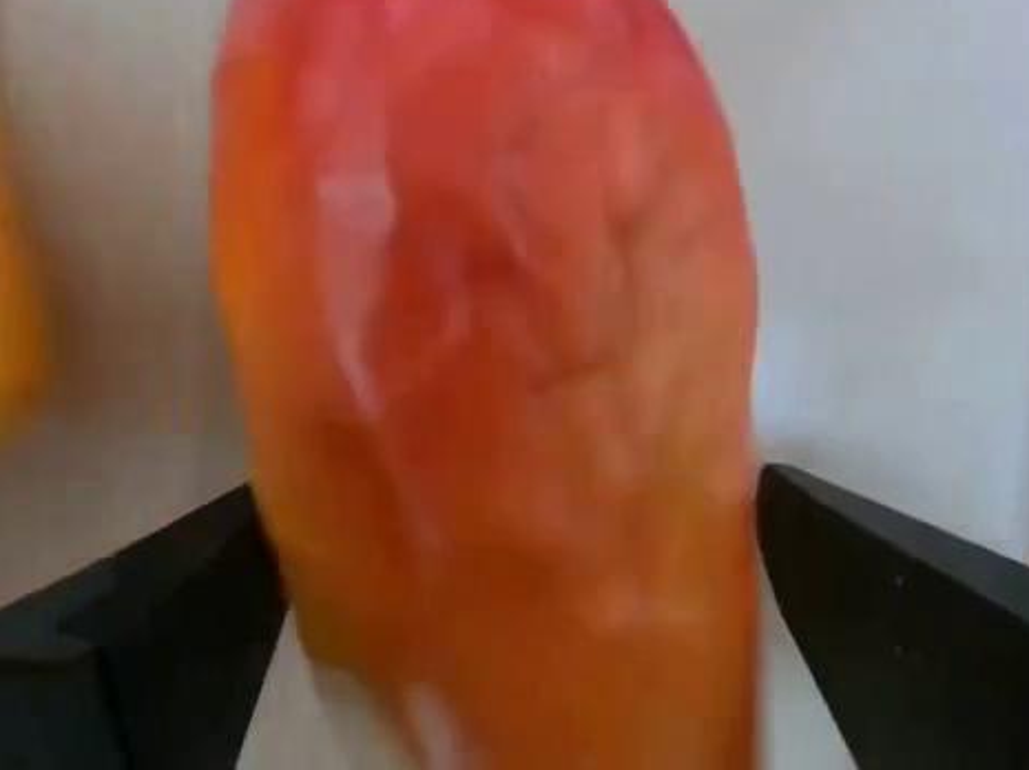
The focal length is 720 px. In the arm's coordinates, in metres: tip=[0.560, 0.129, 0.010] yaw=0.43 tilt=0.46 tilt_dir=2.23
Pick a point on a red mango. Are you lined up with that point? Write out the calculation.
Red mango: pixel (490, 350)
Where the gripper would land: (523, 496)
Gap right in the image ~ -0.003 m
Gap up in the image ~ 0.018 m
Image right, in the arm's axes = (cos(yaw), sin(yaw)) = (cos(0.43), sin(0.43)) = (0.909, 0.417)
Image up, in the arm's axes = (-sin(yaw), cos(yaw)) = (-0.417, 0.909)
Move = gap right * image right + gap up * image up = -0.003 * (0.909, 0.417) + 0.018 * (-0.417, 0.909) = (-0.010, 0.015) m
New position = tip + move = (0.560, 0.129) + (-0.010, 0.015) = (0.550, 0.144) m
Distance to move = sqrt((-0.010)**2 + 0.015**2) = 0.018 m
Lined up (within 0.02 m)? 0.018 < 0.02, so yes
